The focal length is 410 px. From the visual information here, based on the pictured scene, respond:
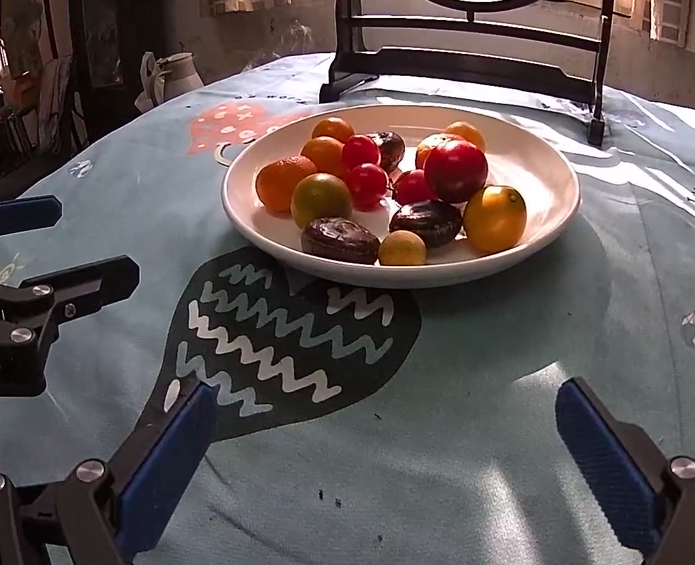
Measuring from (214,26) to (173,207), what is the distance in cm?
134.6

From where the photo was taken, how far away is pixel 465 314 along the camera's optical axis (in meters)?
0.21

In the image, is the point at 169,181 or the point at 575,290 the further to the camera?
the point at 169,181

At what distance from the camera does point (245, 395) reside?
18.7cm

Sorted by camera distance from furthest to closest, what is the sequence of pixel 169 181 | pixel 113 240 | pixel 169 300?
pixel 169 181, pixel 113 240, pixel 169 300

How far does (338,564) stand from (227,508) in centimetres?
5.1

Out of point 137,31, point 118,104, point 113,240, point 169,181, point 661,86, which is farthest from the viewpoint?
point 118,104

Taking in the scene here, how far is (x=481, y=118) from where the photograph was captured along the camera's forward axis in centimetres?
34.6

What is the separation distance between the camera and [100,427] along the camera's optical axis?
0.17 meters

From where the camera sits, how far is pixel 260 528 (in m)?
0.14

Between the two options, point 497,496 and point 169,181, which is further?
point 169,181

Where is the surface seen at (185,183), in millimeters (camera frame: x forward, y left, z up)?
(352, 151, 90)

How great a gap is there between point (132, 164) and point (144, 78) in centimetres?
99.5

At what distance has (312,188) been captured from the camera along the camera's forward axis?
244 millimetres

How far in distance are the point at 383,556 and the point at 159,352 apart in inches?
6.16

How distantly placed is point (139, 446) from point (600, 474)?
10.4cm

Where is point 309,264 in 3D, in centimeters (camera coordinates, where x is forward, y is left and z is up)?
(20.1, 1.9, 0.9)

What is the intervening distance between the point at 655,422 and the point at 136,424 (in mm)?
245

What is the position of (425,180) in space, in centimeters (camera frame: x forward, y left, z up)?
(25.4, -4.9, 6.5)

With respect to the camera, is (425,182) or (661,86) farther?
(661,86)

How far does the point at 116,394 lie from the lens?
0.19m

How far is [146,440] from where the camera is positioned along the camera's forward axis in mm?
78

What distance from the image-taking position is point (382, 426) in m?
0.17
